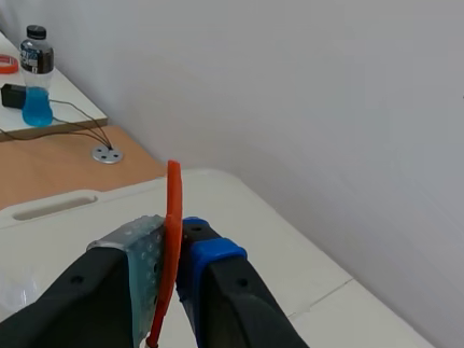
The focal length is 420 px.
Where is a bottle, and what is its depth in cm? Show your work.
Pixel: (36, 51)
Edges: (37, 26), (37, 126)
Apparent size = 126 - 26 = 100 px
Actual size: about 22.9 cm
Depth = focal length * actual size / apparent size = 420 * 22.9 / 100 = 96.2 cm
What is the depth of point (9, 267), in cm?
43.1
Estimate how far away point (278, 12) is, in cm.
67.6
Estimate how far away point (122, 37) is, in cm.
100.2
